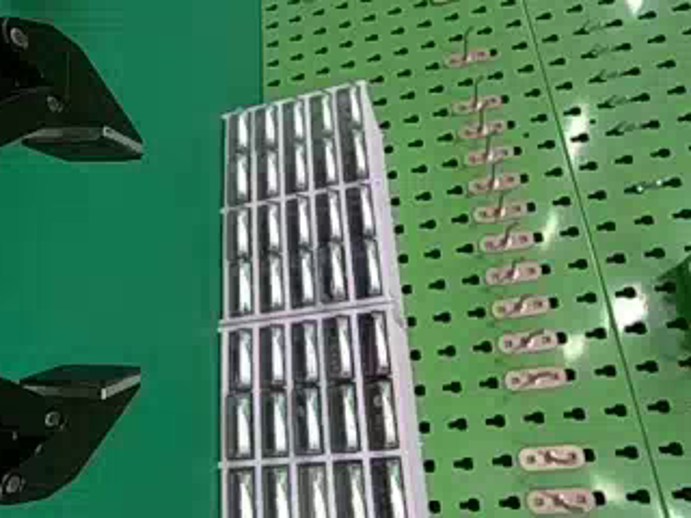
(1) Point (584,495) further away than point (517,117)? True or false?
Solution: false
(2) Point (124,249) further away than point (361,264)? True or false?
Solution: false
(3) Point (16,372) further away than point (681,61)? True or false?
Solution: false
